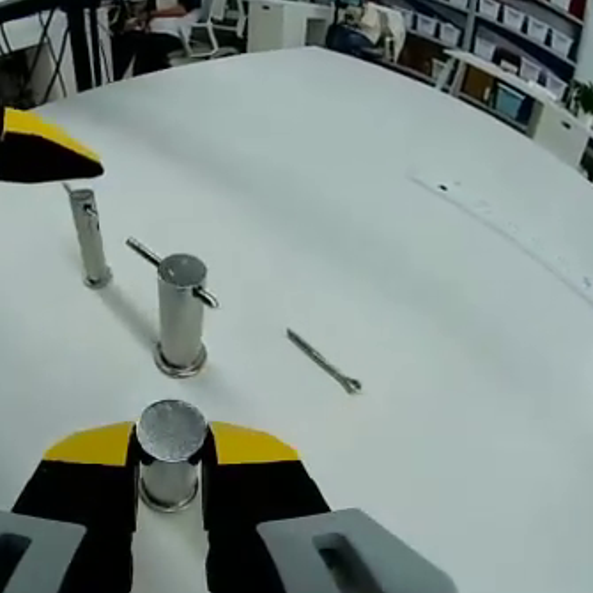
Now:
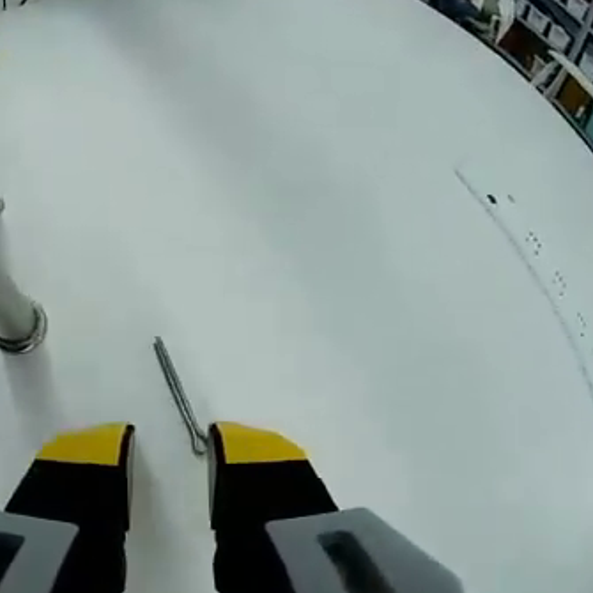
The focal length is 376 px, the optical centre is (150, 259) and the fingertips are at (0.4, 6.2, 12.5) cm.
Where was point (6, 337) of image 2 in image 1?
[181, 364]
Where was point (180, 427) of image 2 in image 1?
[335, 383]
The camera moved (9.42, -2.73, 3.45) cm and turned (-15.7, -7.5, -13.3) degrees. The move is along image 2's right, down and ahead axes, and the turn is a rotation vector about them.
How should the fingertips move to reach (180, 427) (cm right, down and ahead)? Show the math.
In image 1: (335, 383)
Lens distortion: too large to triangulate
Estimated depth ≈ 14.0 cm
Right of the camera ≈ 1.2 cm
Down from the camera ≈ 6.8 cm
Offset = (right, down, depth) - fingertips = (1.2, 6.8, 14.0) - (0.4, 6.2, 12.5) = (0.8, 0.6, 1.5) cm
Between the fingers? maybe
